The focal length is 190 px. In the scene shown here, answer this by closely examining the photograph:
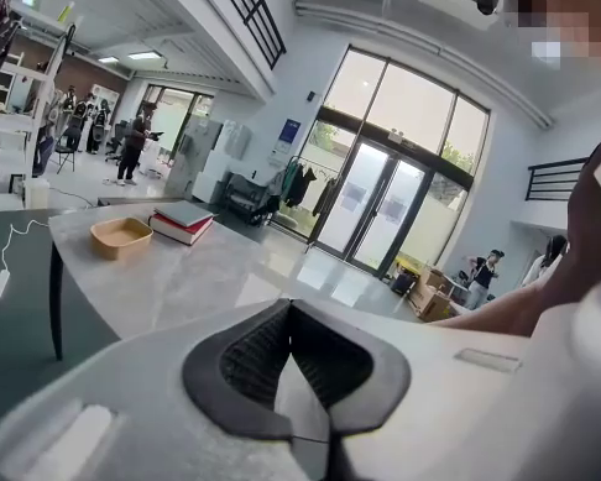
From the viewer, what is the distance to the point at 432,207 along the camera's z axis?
10.730ft

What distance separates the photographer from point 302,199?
10.844ft

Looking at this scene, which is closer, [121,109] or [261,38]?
[261,38]

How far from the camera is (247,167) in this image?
340.3 cm

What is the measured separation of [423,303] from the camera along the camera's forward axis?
2.87 m

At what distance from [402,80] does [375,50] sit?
914mm

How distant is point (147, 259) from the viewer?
0.42m

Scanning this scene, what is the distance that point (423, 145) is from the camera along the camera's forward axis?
9.929 ft

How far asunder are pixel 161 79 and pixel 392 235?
7149 millimetres

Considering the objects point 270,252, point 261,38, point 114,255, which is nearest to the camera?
point 114,255

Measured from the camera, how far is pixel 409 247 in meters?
3.52

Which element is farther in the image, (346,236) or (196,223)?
(346,236)

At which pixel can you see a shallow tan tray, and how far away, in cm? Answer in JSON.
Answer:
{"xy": [121, 236], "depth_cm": 41.5}

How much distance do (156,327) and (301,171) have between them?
314.3 centimetres

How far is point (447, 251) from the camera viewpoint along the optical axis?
3.19 m

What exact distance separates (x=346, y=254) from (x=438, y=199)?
83.82 inches

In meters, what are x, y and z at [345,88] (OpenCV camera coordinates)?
(0.988, -3.038, 3.008)

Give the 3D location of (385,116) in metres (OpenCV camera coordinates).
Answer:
(1.722, -2.356, 3.031)
